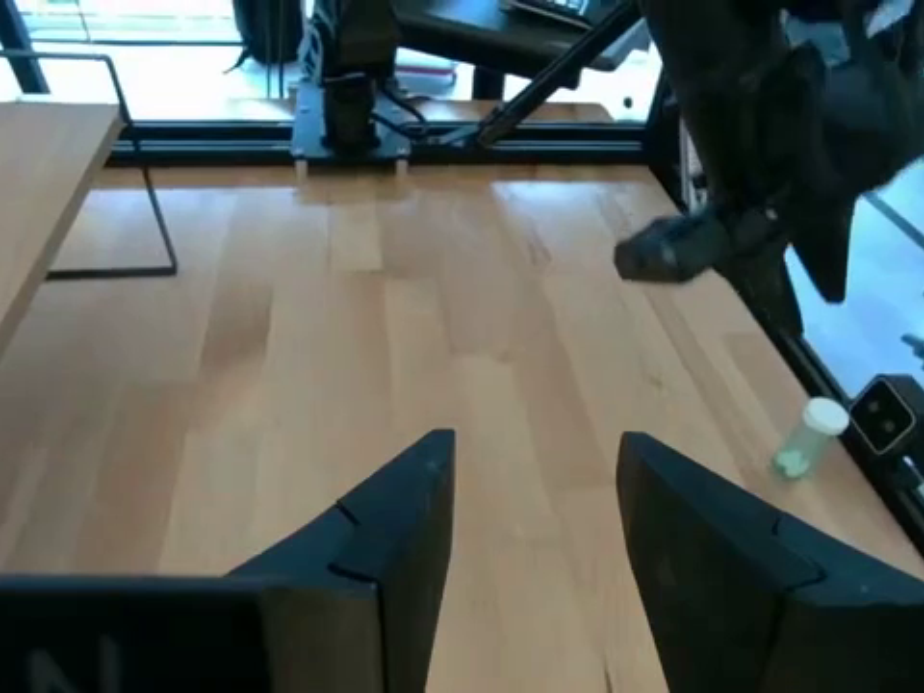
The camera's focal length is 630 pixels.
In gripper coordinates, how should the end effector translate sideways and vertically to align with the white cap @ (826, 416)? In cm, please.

Right by 21.7 cm, down by 12.6 cm.

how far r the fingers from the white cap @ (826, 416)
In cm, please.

Roughly 37.4 cm.

